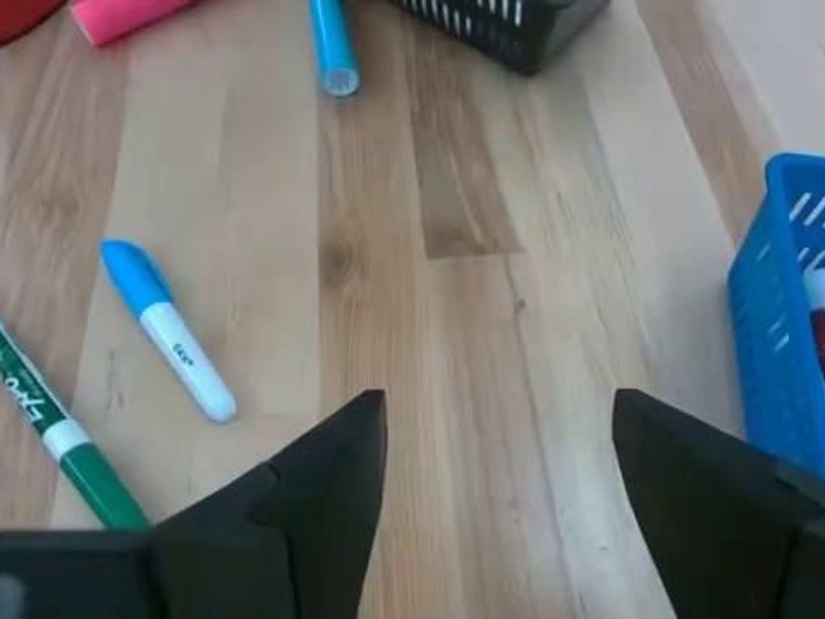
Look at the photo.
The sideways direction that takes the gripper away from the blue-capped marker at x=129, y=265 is right.
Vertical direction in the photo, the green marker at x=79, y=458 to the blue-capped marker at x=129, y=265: up.
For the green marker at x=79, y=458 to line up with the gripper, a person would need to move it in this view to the right.
